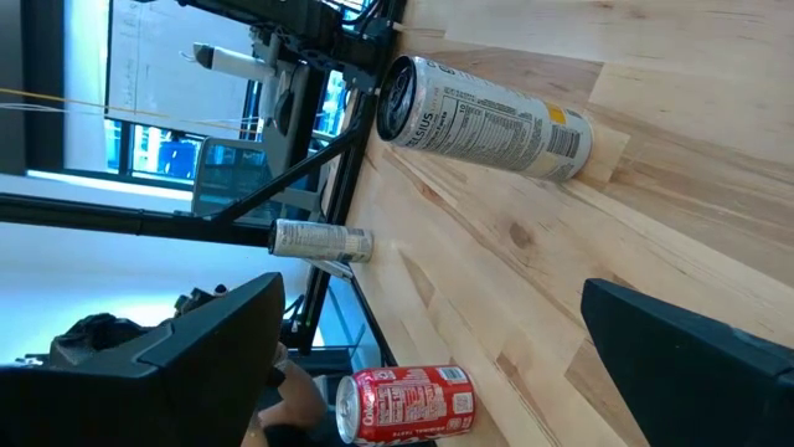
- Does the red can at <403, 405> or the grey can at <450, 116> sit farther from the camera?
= red can
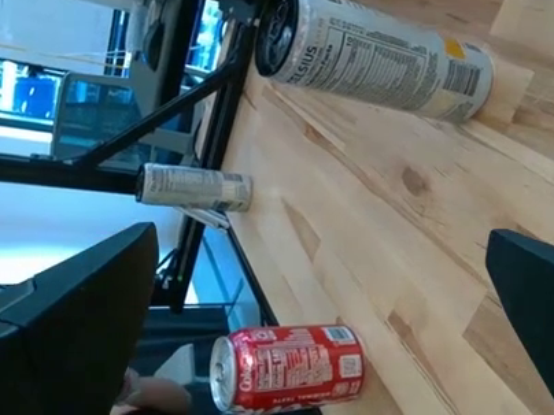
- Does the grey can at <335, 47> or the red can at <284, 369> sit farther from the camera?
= red can
